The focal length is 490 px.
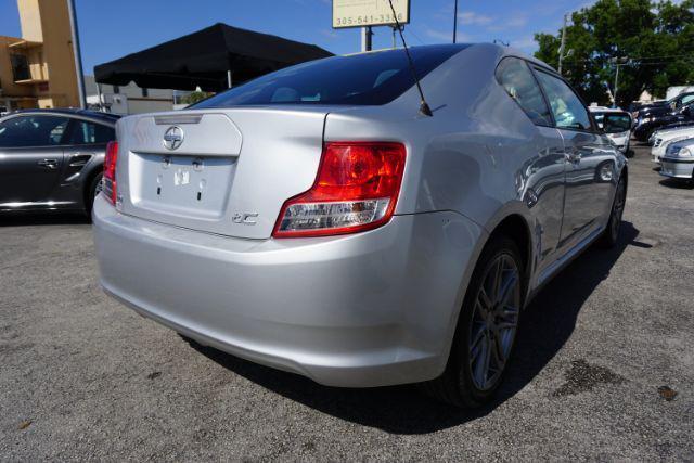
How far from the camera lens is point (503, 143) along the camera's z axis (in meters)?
1.96

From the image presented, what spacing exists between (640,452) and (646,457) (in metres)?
0.02

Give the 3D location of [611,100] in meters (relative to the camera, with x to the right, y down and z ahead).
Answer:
(25.06, -12.45, 46.34)

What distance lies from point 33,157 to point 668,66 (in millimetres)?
49947

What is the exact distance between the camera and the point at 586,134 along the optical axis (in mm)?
3041

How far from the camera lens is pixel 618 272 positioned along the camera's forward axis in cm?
378

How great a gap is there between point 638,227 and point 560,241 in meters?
3.41

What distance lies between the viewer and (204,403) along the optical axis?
204cm

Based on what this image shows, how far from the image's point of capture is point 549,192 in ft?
7.67

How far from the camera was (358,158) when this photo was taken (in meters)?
1.47

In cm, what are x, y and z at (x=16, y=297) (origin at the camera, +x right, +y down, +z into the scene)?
(-223, 45, 329)

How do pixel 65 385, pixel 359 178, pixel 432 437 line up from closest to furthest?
pixel 359 178, pixel 432 437, pixel 65 385

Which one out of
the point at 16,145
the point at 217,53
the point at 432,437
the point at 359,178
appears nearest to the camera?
the point at 359,178

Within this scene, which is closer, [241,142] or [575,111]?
[241,142]

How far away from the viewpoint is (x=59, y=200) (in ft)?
17.6

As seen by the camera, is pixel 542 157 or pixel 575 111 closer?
pixel 542 157

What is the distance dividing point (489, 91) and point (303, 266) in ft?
3.95

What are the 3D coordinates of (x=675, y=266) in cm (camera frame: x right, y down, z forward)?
(264, 28, 393)

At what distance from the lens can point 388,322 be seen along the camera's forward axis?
4.93 ft

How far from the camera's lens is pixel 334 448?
69.5 inches

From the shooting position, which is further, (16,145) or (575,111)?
(16,145)

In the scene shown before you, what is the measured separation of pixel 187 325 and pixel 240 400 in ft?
1.64

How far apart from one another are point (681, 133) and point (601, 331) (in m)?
9.54
